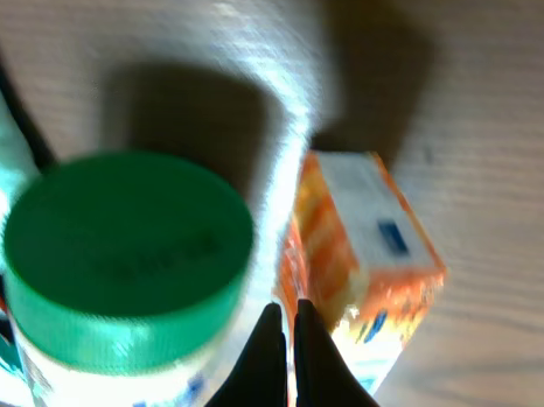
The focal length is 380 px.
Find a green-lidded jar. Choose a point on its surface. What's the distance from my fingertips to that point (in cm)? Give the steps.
Where the fingertips would meet: at (280, 334), depth ≈ 9.5 cm
Green-lidded jar: at (127, 239), depth ≈ 9.7 cm
Ahead = object depth - fingertip depth = 9.7 - 9.5 = 0.2 cm
Right of the fingertips ≈ -3.9 cm
Down from the fingertips ≈ -2.3 cm
Total distance = √(ahead² + right² + down²) = √(0.2² + (-3.9)² + (-2.3)²) = 4.5 cm
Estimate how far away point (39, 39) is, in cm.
11.3
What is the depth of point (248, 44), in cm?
10.7
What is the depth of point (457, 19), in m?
0.096
